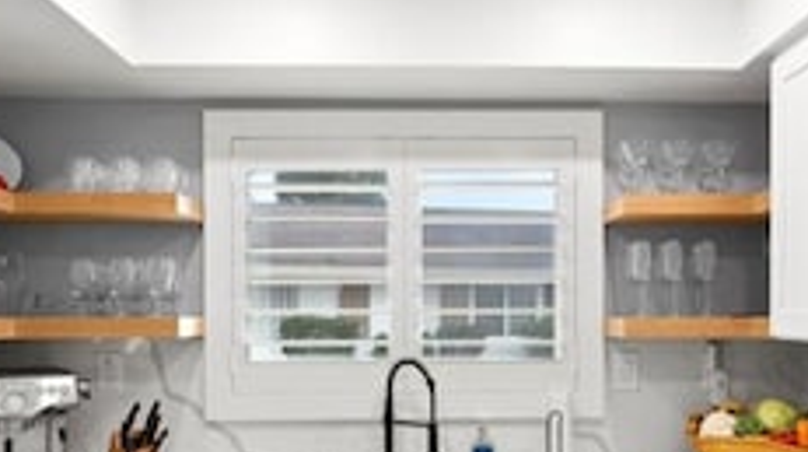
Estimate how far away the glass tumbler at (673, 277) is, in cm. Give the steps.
Edge pixels: (672, 237), (672, 316)
True size ~ 23.9 cm
Size in the image = 316 - 237 = 79 px
Focal length ~ 1090 px
Depth = focal length * true size / size in the image = 1090 * 23.9 / 79 = 329.8 cm
